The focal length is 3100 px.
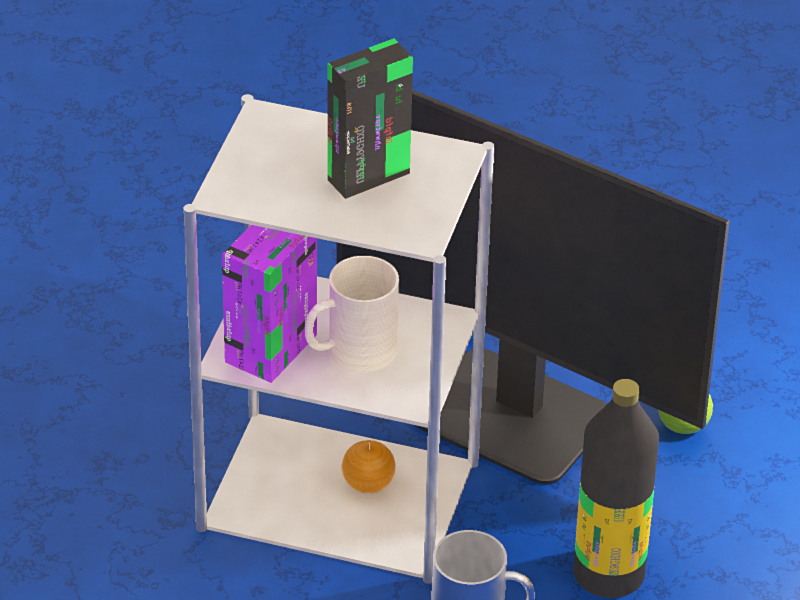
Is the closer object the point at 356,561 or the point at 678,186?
the point at 356,561

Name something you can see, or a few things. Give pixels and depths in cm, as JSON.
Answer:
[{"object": "mug", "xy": [360, 314], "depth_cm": 359.7}, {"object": "box", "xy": [267, 299], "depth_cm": 355.5}]

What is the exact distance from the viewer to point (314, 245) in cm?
360.3

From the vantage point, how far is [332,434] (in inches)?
155.37

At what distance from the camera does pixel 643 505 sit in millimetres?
3663

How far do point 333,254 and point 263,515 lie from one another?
503mm

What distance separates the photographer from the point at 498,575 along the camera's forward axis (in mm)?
3636

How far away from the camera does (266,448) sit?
392.6cm

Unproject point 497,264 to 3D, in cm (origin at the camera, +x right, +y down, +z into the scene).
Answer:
(12.0, -4.4, 382.3)

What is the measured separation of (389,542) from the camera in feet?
12.497

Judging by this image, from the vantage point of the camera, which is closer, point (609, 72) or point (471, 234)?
point (471, 234)

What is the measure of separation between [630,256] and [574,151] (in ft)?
2.355

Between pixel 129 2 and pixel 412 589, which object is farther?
pixel 129 2

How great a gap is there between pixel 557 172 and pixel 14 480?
79.8 centimetres

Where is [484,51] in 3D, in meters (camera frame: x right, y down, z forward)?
(0.124, -0.365, 4.550)

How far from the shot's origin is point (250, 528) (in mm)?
3822

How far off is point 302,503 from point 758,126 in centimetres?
99.3

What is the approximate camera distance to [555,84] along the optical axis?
4.495 m
